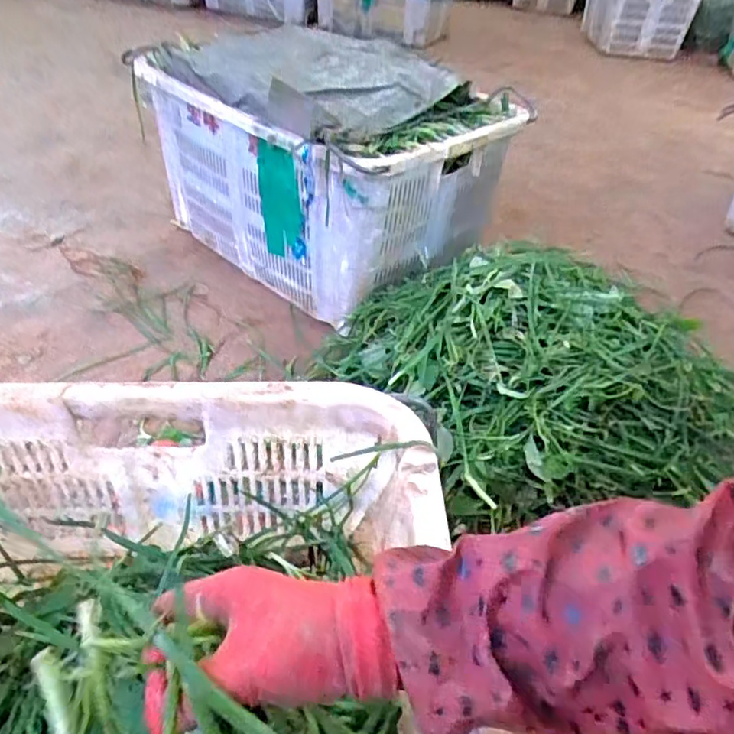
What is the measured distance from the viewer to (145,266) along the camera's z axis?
127.8cm

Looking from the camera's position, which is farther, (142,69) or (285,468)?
(142,69)

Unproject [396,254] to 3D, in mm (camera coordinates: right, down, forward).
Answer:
(50, -192, 1039)

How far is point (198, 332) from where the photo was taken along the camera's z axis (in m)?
1.138

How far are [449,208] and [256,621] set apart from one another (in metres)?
0.941

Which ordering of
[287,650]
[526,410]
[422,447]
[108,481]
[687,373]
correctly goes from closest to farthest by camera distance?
[287,650] → [422,447] → [108,481] → [526,410] → [687,373]

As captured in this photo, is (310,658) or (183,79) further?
(183,79)

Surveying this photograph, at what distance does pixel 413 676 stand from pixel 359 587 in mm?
57

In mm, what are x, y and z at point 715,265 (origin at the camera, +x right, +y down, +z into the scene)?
(813, -237, 1423)

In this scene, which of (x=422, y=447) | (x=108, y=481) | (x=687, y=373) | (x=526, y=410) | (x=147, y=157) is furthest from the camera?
(x=147, y=157)

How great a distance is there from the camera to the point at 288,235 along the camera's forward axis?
1.074 meters

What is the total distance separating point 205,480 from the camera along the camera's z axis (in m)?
0.555

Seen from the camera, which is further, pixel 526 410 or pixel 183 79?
pixel 183 79

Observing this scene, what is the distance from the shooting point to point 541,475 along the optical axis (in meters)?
0.770

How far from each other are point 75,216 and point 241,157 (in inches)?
23.30

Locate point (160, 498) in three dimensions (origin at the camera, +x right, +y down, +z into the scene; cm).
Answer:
(-19.2, 12.2, 56.5)

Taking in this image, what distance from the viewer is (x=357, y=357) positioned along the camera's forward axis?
0.940 meters

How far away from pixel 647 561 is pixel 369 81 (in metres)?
0.983

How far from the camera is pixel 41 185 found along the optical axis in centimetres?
161.9

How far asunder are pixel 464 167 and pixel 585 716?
90.6 cm

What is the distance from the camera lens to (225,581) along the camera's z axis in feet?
1.029

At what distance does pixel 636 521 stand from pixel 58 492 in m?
0.482

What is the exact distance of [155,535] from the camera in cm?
58.9
